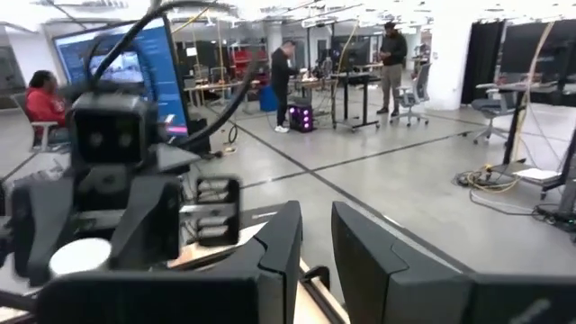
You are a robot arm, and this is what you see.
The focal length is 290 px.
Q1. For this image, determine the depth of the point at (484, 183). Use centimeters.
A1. 311.0 cm

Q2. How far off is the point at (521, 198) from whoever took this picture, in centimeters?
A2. 282.3 cm

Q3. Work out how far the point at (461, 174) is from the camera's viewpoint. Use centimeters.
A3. 337.7 cm

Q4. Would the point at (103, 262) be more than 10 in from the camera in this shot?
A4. No

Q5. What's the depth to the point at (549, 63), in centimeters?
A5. 255.3 cm

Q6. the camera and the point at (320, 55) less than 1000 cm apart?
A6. Yes

